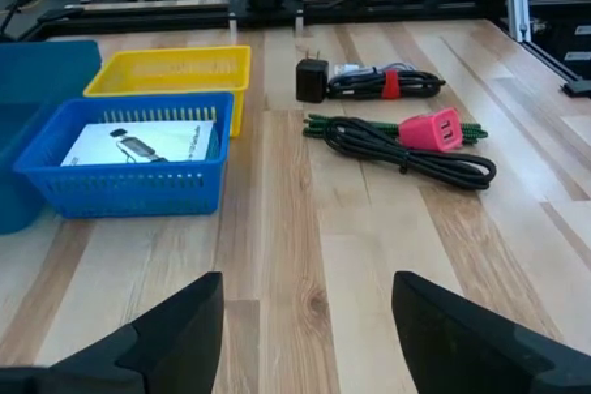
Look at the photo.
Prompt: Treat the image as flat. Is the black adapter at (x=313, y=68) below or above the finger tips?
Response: above

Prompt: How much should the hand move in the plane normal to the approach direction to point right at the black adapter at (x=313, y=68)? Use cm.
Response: right 3.1 cm / up 5.2 cm

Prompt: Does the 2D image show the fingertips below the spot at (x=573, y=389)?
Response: no

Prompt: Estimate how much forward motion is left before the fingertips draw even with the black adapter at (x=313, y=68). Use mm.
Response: 394 mm

